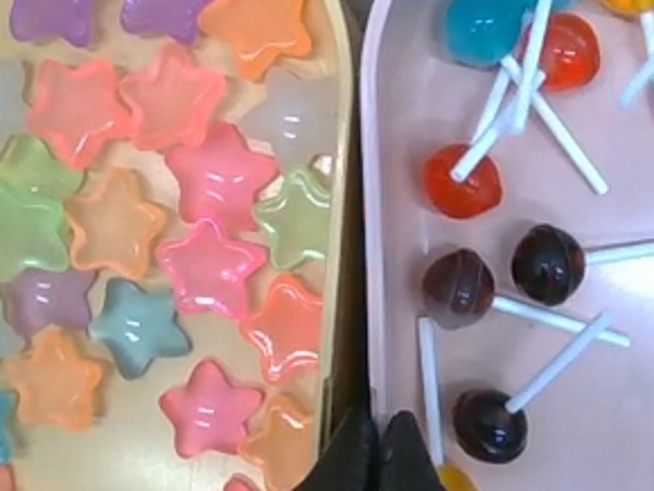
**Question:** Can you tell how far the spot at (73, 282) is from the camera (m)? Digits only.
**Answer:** 0.189

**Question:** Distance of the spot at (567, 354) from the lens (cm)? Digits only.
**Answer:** 17.1

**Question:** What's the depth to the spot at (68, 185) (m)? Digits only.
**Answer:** 0.186

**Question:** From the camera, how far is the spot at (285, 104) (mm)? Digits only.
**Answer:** 180

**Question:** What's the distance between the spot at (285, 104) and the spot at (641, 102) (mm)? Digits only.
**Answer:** 70

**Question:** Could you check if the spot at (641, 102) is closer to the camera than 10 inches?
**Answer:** Yes.

